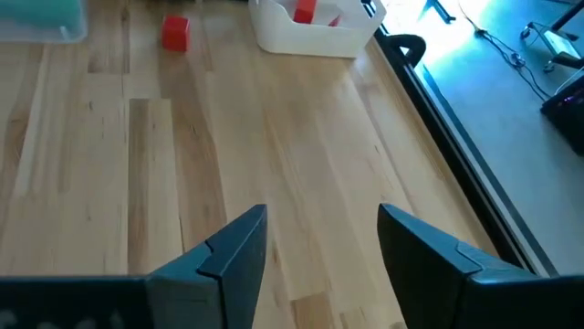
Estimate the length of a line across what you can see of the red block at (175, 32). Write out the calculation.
Real span: about 3.3 cm
Edge pixels: (163, 32), (189, 34)
Span in the image = sqrt((189 - 163)^2 + (34 - 32)^2) = 26 px
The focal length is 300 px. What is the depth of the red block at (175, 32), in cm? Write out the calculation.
Depth = focal length * real span / span in the image = 300 * 3.3 / 26 = 38.1 cm
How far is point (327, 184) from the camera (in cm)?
35.5
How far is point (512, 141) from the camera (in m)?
2.082
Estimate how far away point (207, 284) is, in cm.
5.4
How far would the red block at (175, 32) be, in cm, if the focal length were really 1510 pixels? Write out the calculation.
Depth = focal length * real span / span in the image = 1510 * 3.3 / 26 = 191.7 cm
